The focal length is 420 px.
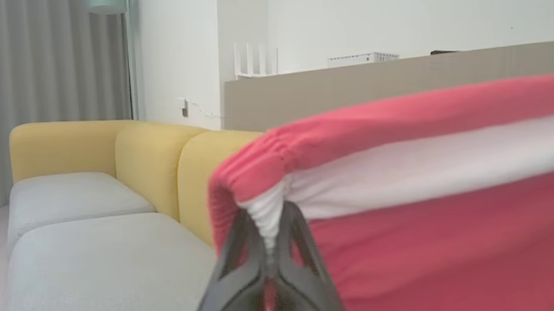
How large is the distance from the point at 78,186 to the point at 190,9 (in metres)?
1.117

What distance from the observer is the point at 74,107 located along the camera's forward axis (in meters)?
3.446

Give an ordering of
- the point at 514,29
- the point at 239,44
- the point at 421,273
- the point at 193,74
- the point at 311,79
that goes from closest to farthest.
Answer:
the point at 421,273 < the point at 514,29 < the point at 311,79 < the point at 239,44 < the point at 193,74

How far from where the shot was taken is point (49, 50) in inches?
130.67

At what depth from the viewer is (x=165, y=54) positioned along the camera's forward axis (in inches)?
106.27

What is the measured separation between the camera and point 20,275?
105.1cm

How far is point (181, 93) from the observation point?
2465mm

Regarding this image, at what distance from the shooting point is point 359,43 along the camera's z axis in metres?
1.575

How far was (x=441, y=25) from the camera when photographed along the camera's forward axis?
127.0cm

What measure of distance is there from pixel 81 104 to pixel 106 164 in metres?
1.040

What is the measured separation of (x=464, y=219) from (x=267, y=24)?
6.793ft

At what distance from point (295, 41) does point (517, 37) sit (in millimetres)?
1025

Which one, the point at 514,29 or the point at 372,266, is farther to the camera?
the point at 514,29

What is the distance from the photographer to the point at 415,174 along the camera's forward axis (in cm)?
12.1

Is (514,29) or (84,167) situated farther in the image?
(84,167)

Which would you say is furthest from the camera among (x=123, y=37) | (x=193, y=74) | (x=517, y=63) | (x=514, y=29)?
(x=123, y=37)

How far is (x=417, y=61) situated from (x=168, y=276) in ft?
2.608

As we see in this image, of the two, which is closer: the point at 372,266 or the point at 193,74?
the point at 372,266

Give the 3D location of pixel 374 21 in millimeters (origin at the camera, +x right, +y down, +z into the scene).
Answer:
(344, -473, 1500)

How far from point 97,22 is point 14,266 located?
2.852 metres

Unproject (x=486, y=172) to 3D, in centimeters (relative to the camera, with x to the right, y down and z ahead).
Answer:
(6.5, 0.5, 13.0)

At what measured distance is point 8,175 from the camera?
321.5cm

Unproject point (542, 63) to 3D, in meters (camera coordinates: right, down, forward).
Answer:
(0.484, -0.167, 0.769)
